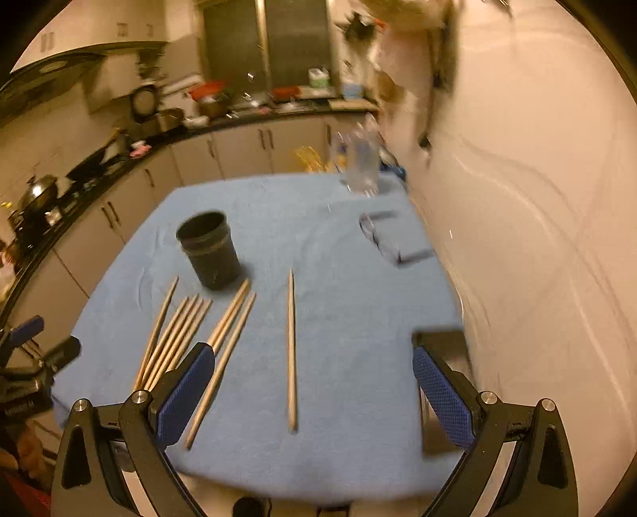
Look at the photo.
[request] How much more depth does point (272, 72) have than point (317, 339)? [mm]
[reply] 1141 millimeters
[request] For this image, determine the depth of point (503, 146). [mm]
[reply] 291 millimeters
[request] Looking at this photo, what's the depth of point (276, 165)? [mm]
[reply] 1481 millimeters
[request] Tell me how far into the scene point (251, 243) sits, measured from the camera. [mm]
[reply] 440 millimeters
